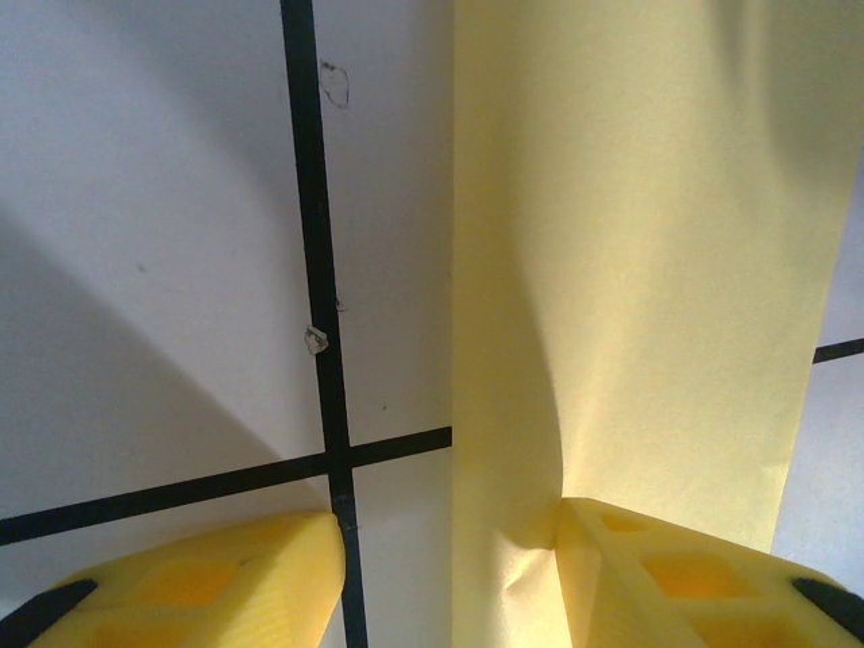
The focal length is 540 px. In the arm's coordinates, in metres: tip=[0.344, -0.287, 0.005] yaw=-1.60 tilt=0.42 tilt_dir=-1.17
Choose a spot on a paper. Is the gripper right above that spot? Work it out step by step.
Paper: at (635, 270)
Where the gripper would land: (431, 512)
Gap right in the image ≈ 0.038 m
Gap up in the image ≈ 0.042 m
Image right, in the arm's axes = (cos(yaw), sin(yaw)) = (cos(-1.60), sin(-1.60)) = (-0.029, -1.000)
Image up, in the arm's axes = (-sin(yaw), cos(yaw)) = (1.000, -0.029)
Move = gap right × image right + gap up × image up = 0.038 × (-0.029, -1.000) + 0.042 × (1.000, -0.029) = (0.041, -0.039) m
Goal = tip + move = (0.344, -0.287) + (0.041, -0.039) = (0.385, -0.326) m
Distance to move = √(0.041² + (-0.039)²) = 0.057 m
Lined up (within 0.02 m)? 0.057 ≥ 0.02, so no
